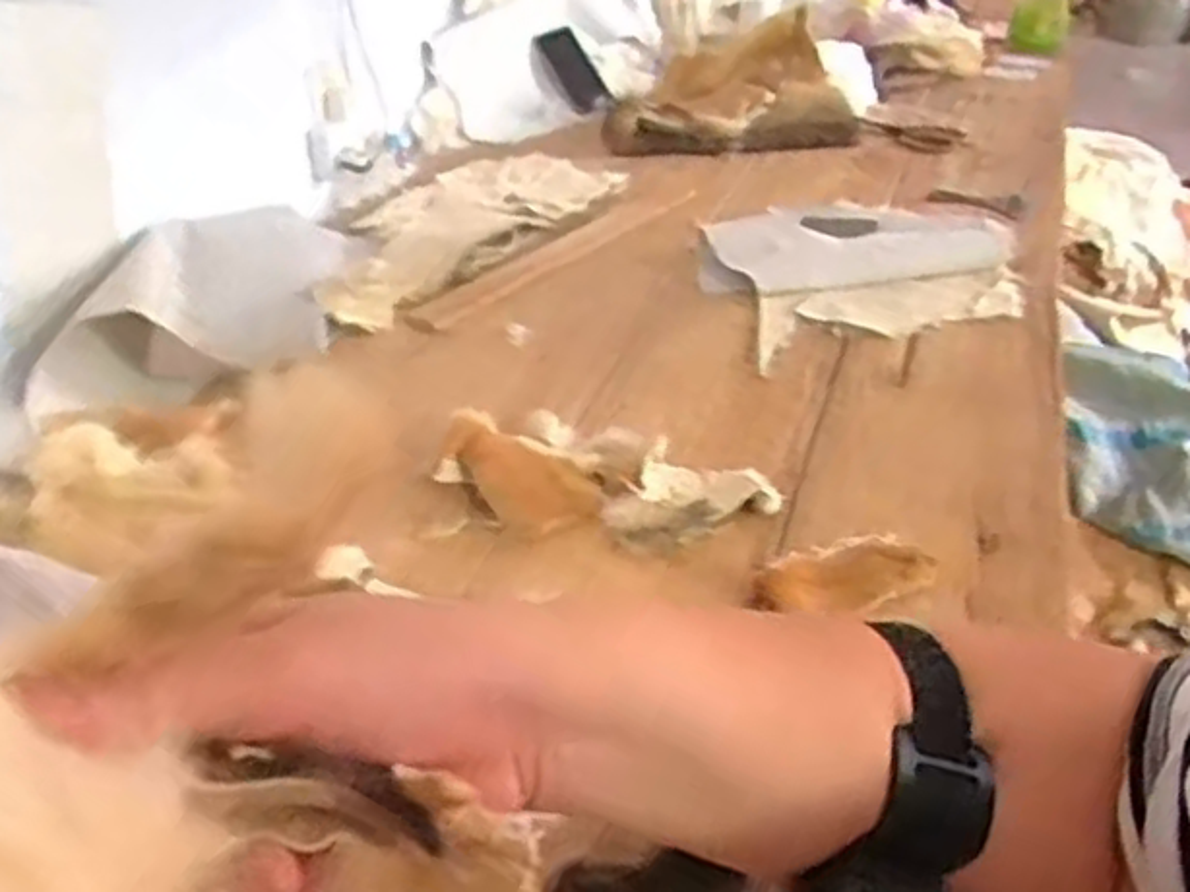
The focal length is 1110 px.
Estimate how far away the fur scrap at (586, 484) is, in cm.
90.5
